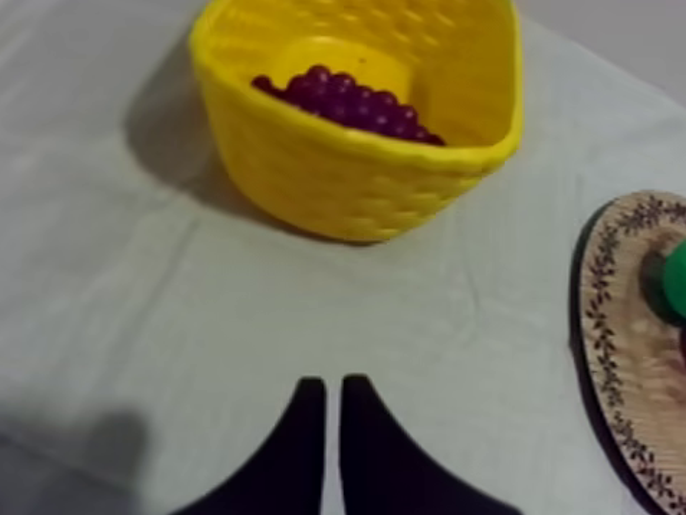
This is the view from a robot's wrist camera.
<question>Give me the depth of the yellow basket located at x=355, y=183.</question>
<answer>roughly 0.302 meters</answer>
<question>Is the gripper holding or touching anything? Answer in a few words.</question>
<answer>No, nothing.</answer>
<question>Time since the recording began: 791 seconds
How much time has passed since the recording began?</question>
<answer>791 seconds have passed since the recording began.</answer>
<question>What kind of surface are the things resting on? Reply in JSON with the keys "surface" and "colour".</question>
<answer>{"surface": "cloth-like covering", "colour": "whitish"}</answer>
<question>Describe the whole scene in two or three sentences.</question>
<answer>A yellow basket with a woven texture holds a bunch of dark purple grapes that look like toys. To the right, partly out of view, is a round wooden-looking board with a dark leafy border and a green object on it. The tips of a dark gripper show at the bottom of the picture.</answer>
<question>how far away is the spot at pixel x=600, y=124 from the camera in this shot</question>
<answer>roughly 0.500 meters</answer>
